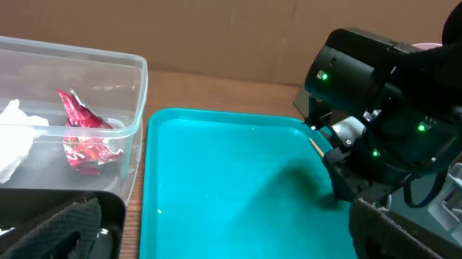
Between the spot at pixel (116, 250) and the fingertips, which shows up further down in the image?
In the image, the spot at pixel (116, 250) appears further down.
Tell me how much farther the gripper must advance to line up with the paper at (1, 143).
0.106 m more.
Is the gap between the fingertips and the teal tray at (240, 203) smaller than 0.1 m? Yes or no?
no
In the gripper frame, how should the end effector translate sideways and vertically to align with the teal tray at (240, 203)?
Move the gripper 0.017 m to the right and 0.162 m down.
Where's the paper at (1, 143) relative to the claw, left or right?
Going by the photo, left.
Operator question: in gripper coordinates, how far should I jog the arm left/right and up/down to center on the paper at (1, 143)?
In the gripper's frame, pointing the fingers straight at the paper at (1, 143) calls for a shift of 0.181 m to the left and 0.041 m down.
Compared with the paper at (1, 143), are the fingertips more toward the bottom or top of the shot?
The fingertips are nearer the bottom of the shot than the paper at (1, 143).
